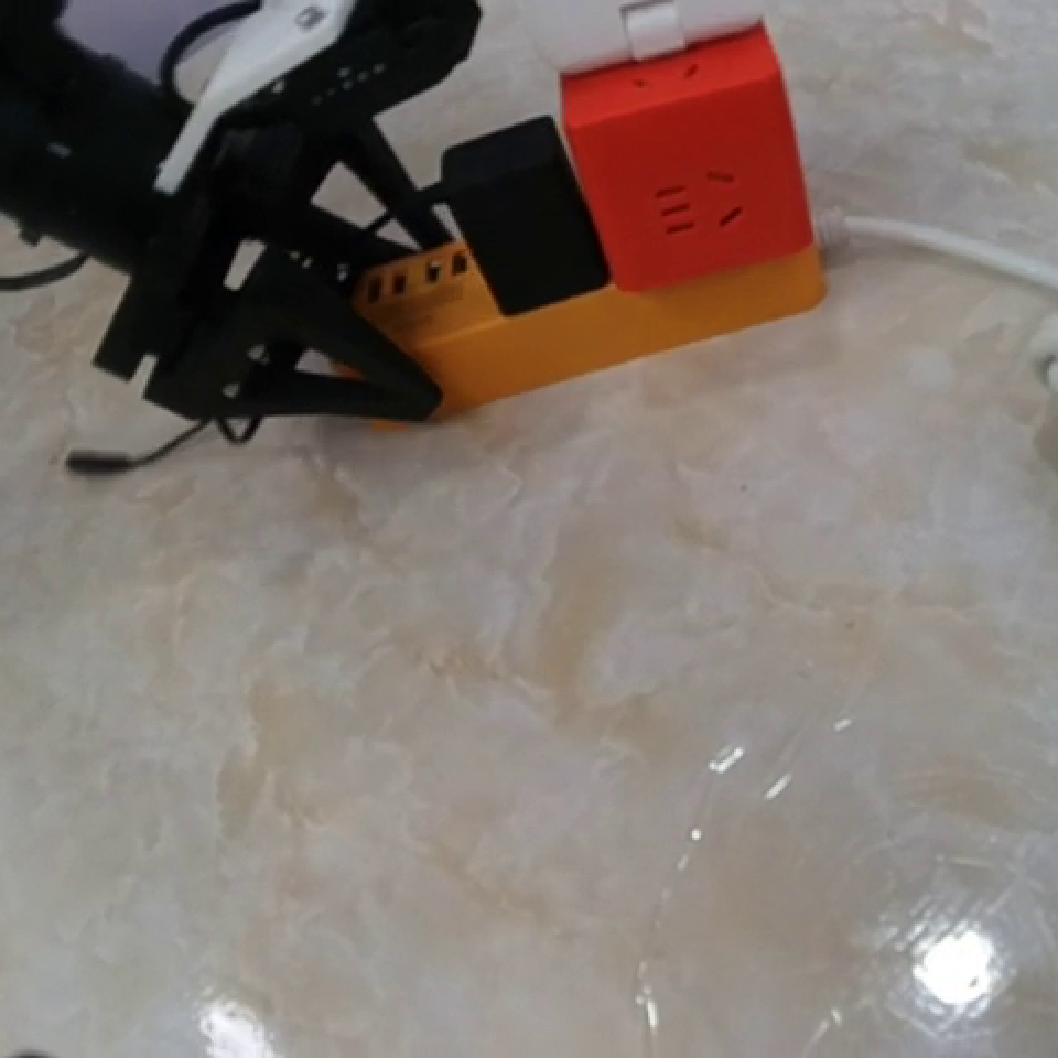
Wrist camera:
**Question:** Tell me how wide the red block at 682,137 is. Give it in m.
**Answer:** Roughly 0.060 m

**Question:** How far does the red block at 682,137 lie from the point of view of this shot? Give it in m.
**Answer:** Roughly 0.292 m

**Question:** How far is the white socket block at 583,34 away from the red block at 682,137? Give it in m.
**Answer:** Roughly 0.040 m

